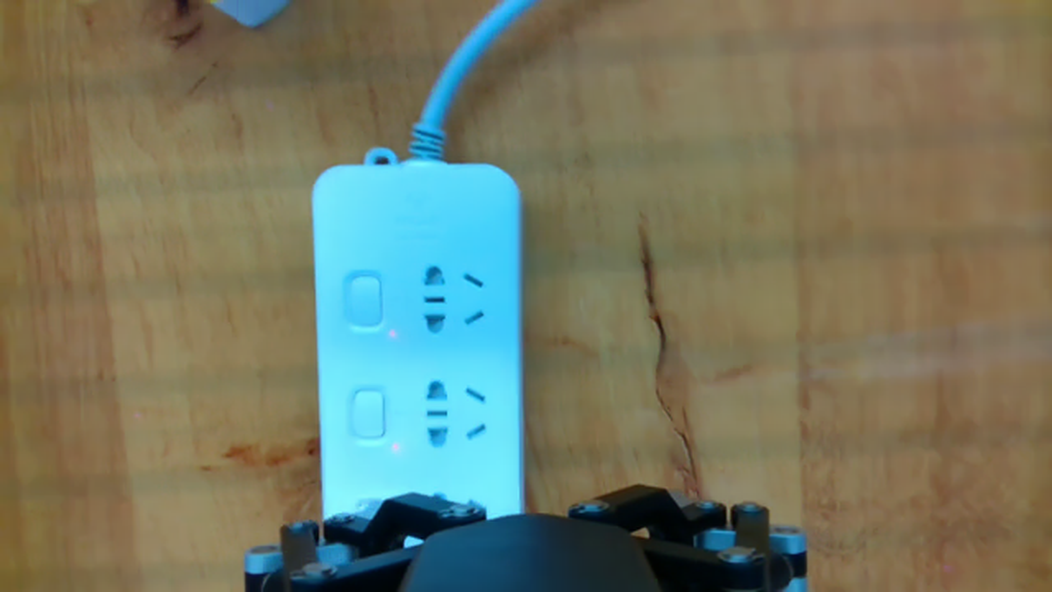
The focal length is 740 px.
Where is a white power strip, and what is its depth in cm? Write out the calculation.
Location: (418, 221)
Opposite edges: (317, 337), (519, 335)
Size in pixels = √((519 - 317)² + (337 - 335)²) = 202 px
Real size ≈ 7.4 cm
Depth = focal length × real size / size in pixels = 740 × 7.4 / 202 = 27.1 cm
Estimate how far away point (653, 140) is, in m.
0.29
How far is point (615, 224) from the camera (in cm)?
29.4
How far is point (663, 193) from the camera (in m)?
0.29
